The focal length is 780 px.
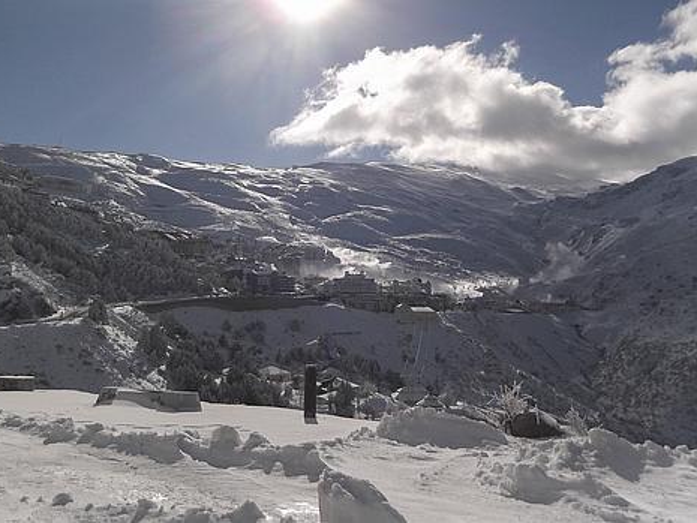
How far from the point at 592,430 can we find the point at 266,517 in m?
5.24

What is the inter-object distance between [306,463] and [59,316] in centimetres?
3914

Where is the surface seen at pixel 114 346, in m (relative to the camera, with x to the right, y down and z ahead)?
(-12.82, 4.69, 42.20)

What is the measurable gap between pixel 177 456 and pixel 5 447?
262 centimetres

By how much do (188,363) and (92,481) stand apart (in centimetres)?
3555

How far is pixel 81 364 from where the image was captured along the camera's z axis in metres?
39.1

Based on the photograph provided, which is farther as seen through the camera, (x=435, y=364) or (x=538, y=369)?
(x=538, y=369)

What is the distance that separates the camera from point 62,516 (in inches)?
281

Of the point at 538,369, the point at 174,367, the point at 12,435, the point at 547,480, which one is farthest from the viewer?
the point at 538,369

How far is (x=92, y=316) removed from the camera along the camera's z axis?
43.6 m

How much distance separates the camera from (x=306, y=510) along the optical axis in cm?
769

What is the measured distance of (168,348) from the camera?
4604 centimetres

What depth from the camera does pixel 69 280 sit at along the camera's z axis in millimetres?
59750

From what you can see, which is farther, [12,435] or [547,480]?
[12,435]

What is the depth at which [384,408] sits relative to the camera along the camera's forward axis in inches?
1113

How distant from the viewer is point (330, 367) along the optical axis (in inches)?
2212

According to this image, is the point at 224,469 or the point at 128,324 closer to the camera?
the point at 224,469

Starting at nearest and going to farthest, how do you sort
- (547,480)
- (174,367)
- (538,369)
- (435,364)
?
1. (547,480)
2. (174,367)
3. (435,364)
4. (538,369)

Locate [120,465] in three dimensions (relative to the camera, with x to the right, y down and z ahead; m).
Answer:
(-2.84, 2.54, 9.60)

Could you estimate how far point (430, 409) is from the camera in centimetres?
1325

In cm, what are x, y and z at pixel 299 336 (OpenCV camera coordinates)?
(-413, 625, 6459)

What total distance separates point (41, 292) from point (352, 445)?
4292cm

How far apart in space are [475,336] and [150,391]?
61.0m
